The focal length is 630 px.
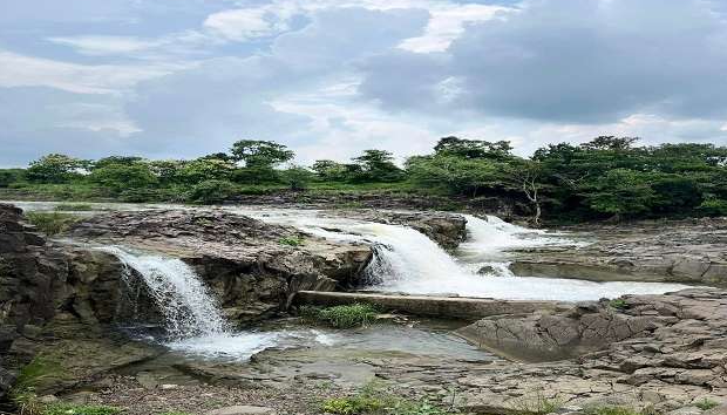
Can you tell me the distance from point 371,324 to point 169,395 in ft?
18.0

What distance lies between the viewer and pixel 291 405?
6.60m

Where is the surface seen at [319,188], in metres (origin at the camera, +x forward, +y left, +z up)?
(38.38, 2.67, 1.17)

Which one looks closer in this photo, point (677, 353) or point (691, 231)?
point (677, 353)

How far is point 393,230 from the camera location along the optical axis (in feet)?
62.1

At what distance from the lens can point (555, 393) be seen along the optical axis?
6.75 m

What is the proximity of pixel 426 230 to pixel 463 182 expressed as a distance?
14361 mm

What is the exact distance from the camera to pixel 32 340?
820 cm

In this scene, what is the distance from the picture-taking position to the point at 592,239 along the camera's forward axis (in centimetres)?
2494

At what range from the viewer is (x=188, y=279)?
11.4 metres

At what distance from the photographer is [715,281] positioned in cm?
1641

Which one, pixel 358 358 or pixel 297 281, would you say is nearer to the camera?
pixel 358 358

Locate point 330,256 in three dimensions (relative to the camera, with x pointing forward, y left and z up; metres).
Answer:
(14.59, 0.77, -1.12)

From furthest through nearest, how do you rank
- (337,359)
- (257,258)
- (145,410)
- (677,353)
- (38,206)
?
(38,206)
(257,258)
(337,359)
(677,353)
(145,410)

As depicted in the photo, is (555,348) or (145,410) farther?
(555,348)

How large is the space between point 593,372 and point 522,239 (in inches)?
725

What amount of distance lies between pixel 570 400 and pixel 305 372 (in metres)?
3.75

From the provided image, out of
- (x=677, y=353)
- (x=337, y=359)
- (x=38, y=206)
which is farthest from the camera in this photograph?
(x=38, y=206)

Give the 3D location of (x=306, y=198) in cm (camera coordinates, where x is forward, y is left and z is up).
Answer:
(3361, 302, 46)

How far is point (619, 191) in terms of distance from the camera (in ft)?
103

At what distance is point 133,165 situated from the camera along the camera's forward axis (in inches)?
1554

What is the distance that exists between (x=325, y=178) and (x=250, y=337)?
34.2 m

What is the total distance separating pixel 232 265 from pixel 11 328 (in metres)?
6.06
